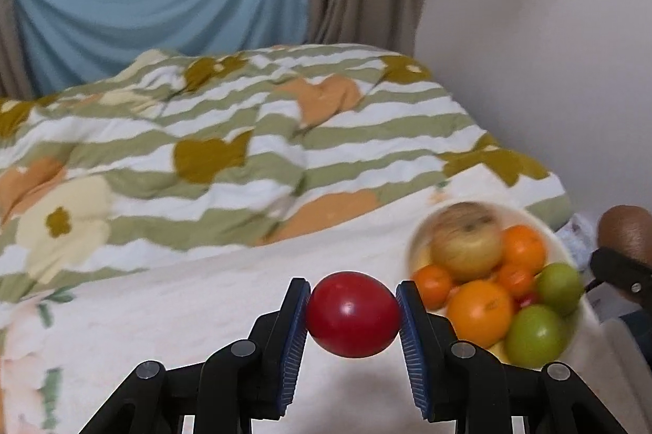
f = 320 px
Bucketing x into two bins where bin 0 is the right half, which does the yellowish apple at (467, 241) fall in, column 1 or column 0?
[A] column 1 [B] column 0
B
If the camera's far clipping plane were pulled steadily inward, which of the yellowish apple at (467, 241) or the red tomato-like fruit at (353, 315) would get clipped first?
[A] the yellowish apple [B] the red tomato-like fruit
A
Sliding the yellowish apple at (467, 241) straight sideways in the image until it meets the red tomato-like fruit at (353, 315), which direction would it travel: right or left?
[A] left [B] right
A
